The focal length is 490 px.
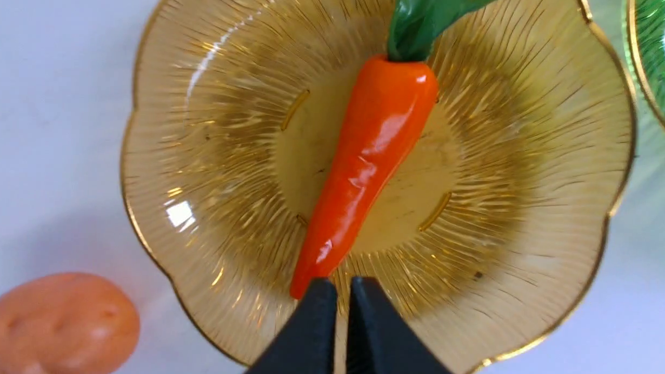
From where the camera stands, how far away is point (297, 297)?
263 mm

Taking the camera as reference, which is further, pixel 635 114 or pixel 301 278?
pixel 301 278

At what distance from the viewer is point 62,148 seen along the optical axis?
28.8 centimetres

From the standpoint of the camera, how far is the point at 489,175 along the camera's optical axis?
0.837ft

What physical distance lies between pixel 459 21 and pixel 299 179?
11.3 centimetres

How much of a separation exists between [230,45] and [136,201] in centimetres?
8.9

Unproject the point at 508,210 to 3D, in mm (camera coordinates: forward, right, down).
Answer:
(254, 91, 12)

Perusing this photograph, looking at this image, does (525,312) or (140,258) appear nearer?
(525,312)

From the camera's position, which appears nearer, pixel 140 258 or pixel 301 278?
pixel 301 278

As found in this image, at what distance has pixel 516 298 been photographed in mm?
247

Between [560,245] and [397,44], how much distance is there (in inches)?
4.92

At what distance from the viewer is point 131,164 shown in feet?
0.78

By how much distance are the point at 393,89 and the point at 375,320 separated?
0.14m

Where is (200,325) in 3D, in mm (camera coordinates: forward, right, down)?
(253, -68, 72)

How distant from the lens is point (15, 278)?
0.992 feet

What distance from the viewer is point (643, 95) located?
21.7 cm

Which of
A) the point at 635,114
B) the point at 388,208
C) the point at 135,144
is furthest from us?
the point at 388,208

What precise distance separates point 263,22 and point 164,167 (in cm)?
8.7

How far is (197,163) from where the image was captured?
0.26 meters

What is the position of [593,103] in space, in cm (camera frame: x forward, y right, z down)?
(22.0, 11.7, -3.7)

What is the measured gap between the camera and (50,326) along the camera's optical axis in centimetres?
24.8

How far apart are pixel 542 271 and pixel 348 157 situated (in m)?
0.11

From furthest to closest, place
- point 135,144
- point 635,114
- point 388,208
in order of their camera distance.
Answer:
point 388,208 → point 135,144 → point 635,114
